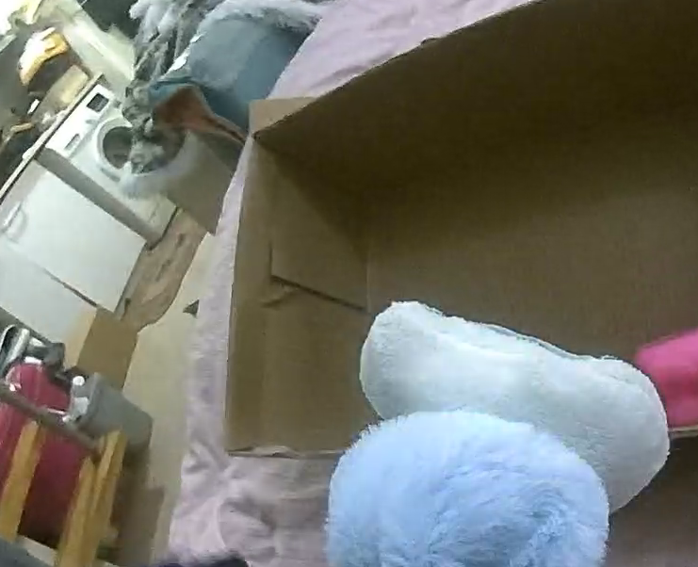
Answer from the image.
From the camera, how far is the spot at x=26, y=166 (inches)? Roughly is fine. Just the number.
100
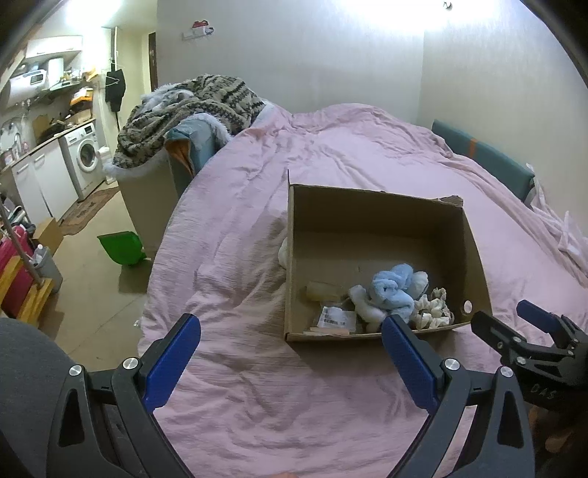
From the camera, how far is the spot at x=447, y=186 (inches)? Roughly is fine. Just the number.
29
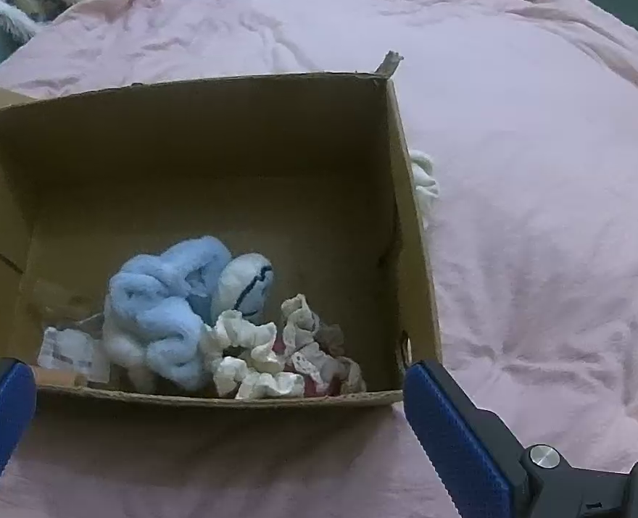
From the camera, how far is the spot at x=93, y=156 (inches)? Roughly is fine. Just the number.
12
